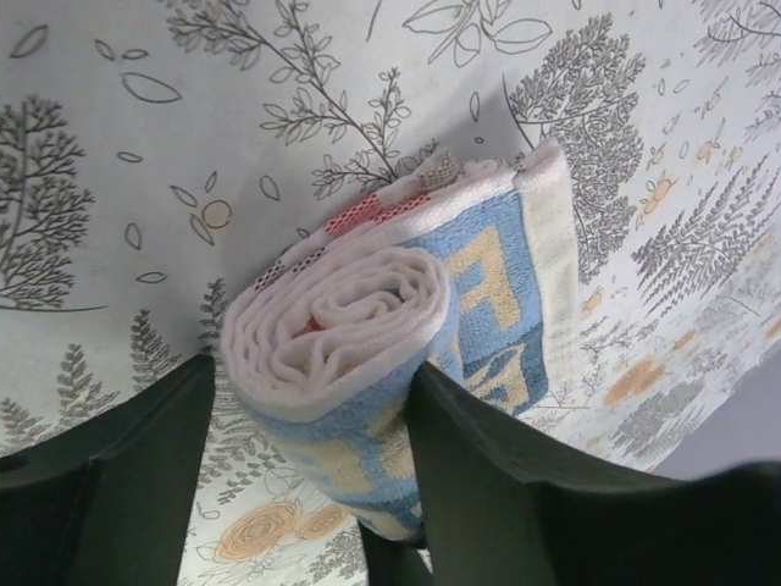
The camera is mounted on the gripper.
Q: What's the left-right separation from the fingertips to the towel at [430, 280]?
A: 3.0 cm to the right
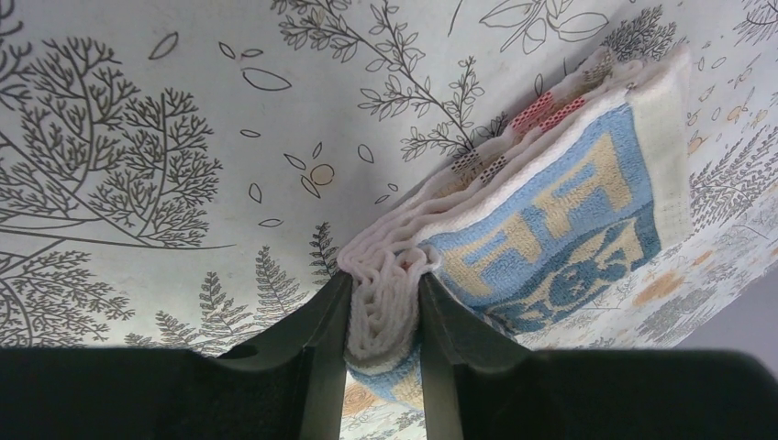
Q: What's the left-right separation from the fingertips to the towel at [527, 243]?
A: 5.6 cm to the right
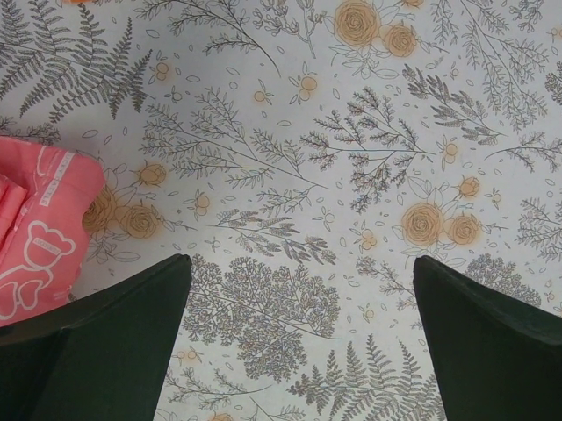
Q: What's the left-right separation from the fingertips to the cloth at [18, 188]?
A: 18.3 cm to the left
